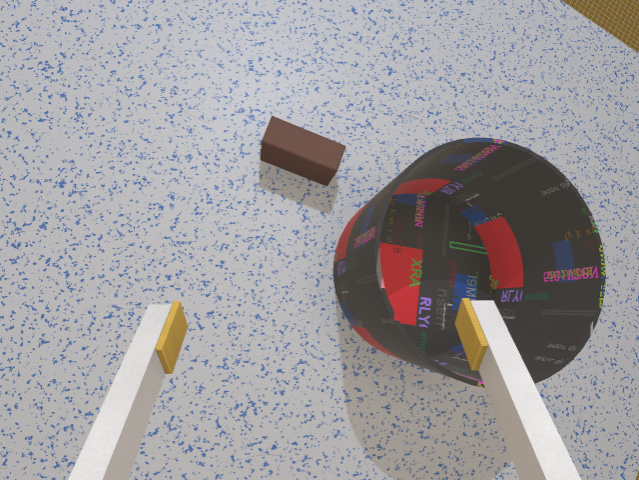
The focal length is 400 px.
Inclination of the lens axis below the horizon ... 76 degrees
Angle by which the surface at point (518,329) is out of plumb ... 0 degrees
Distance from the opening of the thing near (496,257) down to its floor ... 10.1 cm
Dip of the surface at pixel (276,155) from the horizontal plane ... 90 degrees
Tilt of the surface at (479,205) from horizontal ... 89 degrees
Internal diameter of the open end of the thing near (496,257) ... 12.7 cm
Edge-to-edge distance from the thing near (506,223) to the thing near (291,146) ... 3.0 cm
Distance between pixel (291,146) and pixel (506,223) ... 16.3 cm
